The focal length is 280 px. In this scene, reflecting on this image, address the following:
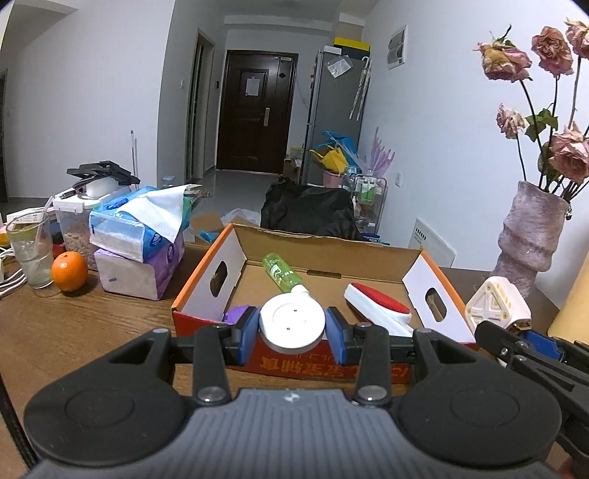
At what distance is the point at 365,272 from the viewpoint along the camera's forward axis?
1.475ft

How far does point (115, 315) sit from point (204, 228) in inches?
58.68

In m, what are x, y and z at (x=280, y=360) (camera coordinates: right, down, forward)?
(-0.012, 0.109, 0.245)

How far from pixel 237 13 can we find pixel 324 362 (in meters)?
4.704

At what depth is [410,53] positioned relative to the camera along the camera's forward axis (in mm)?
1416

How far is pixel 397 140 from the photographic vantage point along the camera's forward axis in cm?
171.4

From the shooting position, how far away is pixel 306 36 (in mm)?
3429

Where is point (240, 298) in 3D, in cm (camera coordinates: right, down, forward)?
(-7.3, 7.2, 37.1)

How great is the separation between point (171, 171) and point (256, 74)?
2.307 metres

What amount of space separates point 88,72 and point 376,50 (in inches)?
113.83

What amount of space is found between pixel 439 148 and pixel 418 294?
1.111 metres

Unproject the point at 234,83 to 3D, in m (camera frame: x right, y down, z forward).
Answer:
(-0.945, -2.589, 3.791)

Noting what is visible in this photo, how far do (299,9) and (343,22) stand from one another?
0.787m

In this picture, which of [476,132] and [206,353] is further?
[476,132]

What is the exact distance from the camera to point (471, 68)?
0.833 meters

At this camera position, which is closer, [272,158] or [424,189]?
[424,189]

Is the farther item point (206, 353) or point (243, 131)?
point (243, 131)

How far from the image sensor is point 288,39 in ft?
11.348

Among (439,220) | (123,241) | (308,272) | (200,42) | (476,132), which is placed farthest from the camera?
(200,42)

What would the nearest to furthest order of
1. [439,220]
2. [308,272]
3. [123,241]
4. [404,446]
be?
[404,446], [123,241], [308,272], [439,220]

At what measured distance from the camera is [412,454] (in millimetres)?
38

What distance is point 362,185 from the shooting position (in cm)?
173.5

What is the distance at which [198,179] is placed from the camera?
11.862 feet
